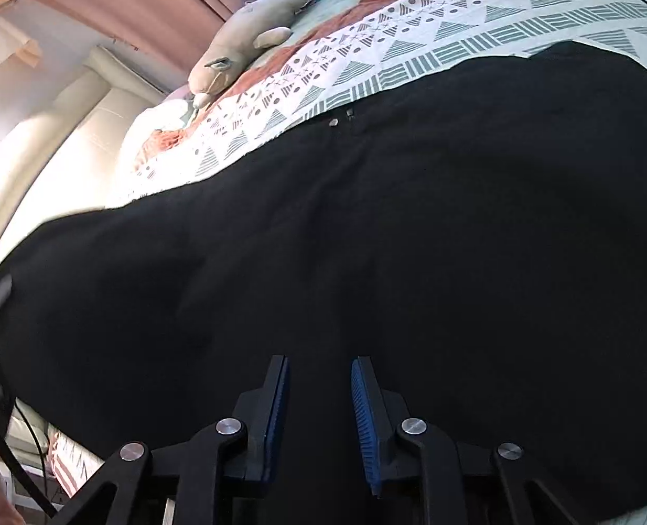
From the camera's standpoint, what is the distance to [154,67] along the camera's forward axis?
1.30 meters

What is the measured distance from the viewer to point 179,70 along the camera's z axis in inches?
52.35

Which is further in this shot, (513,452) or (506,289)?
(506,289)

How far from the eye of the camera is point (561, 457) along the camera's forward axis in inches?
4.09

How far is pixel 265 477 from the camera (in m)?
0.06

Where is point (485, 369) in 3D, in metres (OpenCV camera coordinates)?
(0.084, 0.054, 0.150)

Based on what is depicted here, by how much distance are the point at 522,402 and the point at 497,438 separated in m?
0.02

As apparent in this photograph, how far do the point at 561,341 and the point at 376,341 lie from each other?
4.22 inches

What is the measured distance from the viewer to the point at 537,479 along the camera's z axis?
0.173 ft

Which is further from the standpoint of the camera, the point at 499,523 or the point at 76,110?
the point at 76,110

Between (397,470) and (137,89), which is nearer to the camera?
(397,470)

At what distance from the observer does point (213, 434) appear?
7.3 centimetres

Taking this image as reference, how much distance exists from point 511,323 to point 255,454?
142mm

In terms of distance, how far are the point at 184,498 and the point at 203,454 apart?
0.01 metres

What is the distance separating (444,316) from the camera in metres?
0.18

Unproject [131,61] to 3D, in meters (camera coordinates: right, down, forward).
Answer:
(-0.966, -1.053, 1.257)

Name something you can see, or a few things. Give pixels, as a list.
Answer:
- black garment (403, 255)

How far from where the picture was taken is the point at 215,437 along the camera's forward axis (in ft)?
0.24
